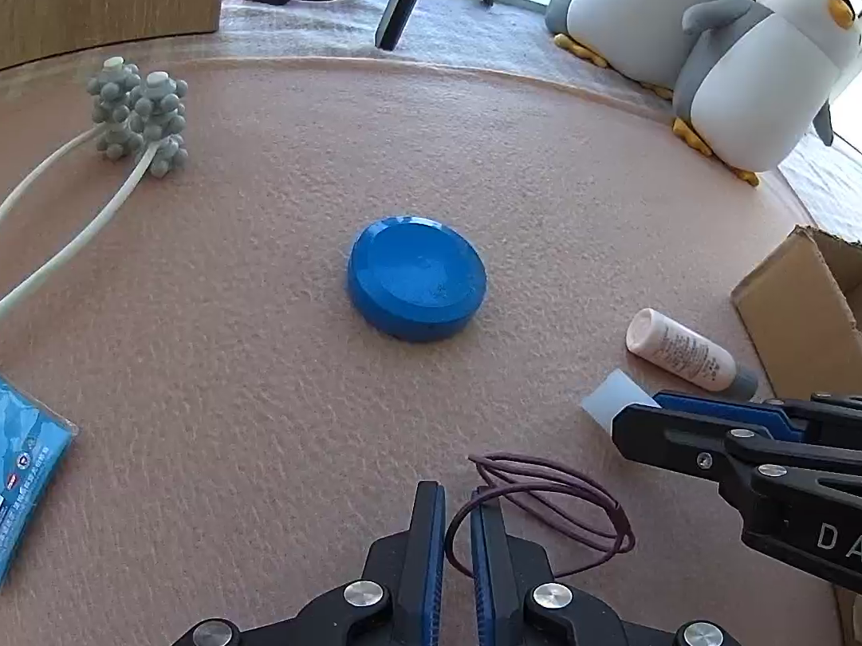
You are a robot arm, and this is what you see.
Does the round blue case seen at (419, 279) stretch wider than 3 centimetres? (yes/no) Yes
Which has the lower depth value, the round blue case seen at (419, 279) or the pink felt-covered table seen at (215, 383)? The pink felt-covered table is nearer the lens.
